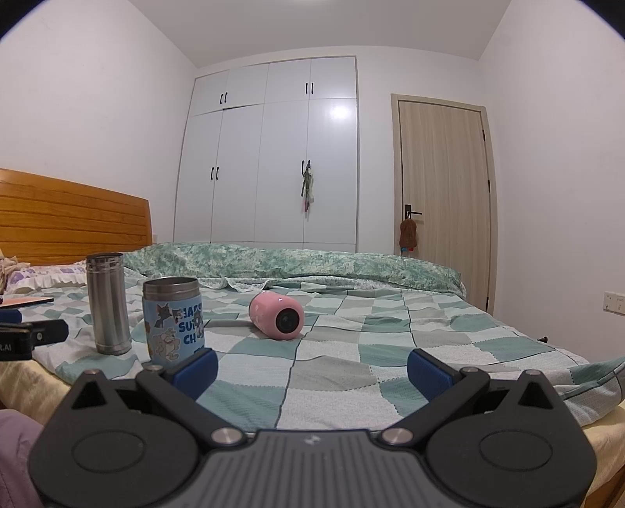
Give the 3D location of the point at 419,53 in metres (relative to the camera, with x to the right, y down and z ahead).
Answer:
(1.052, -2.292, 2.094)

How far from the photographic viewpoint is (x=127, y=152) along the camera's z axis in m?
1.801

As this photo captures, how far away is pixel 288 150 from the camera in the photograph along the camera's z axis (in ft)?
7.778

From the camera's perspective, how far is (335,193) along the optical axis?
2339 mm

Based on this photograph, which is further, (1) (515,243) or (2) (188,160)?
(2) (188,160)

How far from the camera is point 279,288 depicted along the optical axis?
3.611 feet

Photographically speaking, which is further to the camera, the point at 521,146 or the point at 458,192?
the point at 458,192

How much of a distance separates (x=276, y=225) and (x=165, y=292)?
2.183m

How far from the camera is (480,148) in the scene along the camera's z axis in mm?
2107

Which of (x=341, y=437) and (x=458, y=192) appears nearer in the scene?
(x=341, y=437)

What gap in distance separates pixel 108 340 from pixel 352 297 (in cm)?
80.8

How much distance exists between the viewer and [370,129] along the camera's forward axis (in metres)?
2.250

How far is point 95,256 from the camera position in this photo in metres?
0.333

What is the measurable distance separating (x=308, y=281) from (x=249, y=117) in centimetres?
210.4

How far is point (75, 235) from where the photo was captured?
1333 mm

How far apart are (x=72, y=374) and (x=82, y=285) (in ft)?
3.553

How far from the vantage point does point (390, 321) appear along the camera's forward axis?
62.8cm

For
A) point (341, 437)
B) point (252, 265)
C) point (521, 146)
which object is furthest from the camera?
point (521, 146)

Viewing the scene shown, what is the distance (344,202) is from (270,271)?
1361 millimetres

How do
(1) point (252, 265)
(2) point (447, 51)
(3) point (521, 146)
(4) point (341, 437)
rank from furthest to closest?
(2) point (447, 51) > (3) point (521, 146) > (1) point (252, 265) > (4) point (341, 437)

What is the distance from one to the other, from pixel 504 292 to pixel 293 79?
107.67 inches

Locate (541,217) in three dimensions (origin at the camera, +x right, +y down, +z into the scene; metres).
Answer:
(1.546, -0.444, 1.497)

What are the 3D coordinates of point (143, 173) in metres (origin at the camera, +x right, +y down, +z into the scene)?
(-1.469, -0.934, 2.055)
